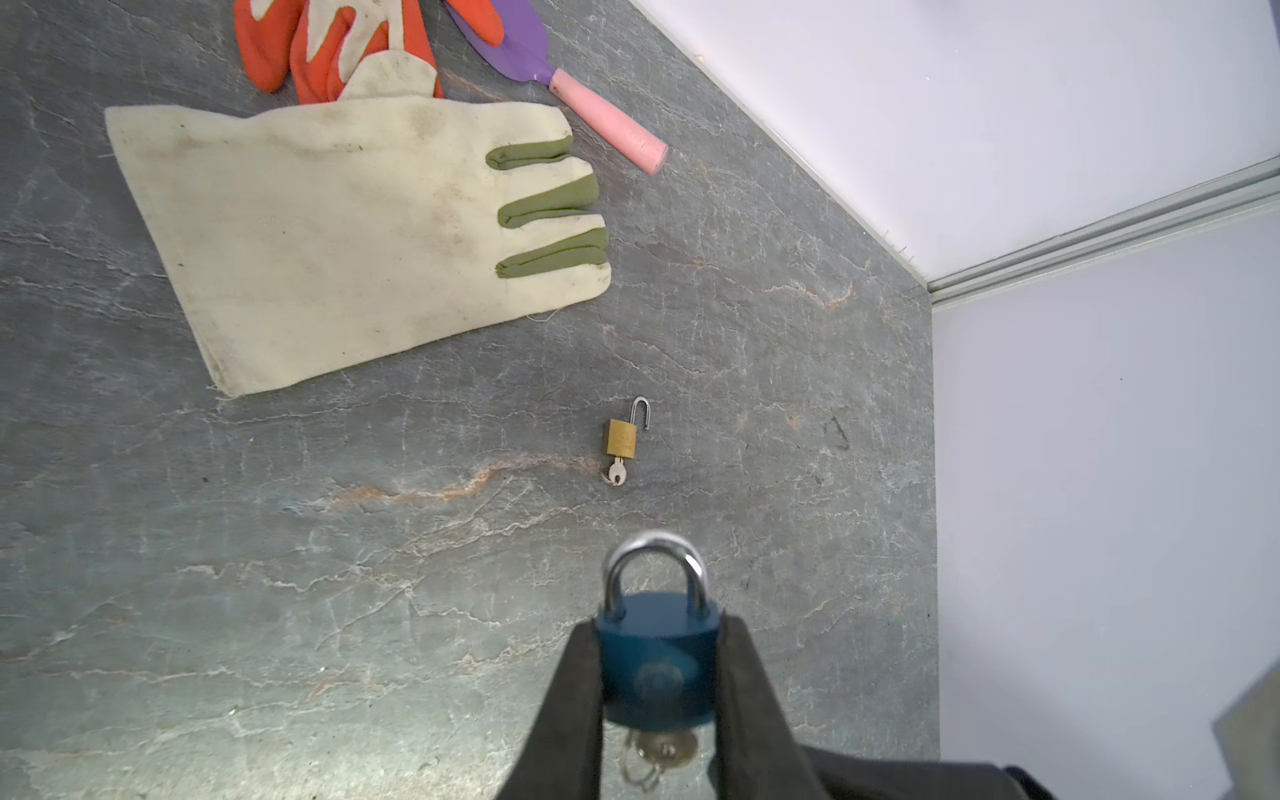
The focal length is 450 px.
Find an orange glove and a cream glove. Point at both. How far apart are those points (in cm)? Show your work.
Orange glove: at (332, 49), depth: about 25.6 cm
Cream glove: at (347, 242), depth: about 25.4 cm
Gap across the image: about 10.5 cm
Depth gap = 25.6 - 25.4 = 0.2 cm
Straight-line distance = sqrt(gap across the image^2 + depth gap^2) = sqrt(10.5^2 + 0.2^2) = 10.5 cm
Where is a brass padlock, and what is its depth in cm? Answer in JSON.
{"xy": [621, 439], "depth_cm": 33.4}
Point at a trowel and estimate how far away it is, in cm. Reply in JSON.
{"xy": [512, 34], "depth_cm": 33.8}
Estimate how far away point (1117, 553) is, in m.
0.50
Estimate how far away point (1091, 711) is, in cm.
47.3
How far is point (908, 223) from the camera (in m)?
0.65
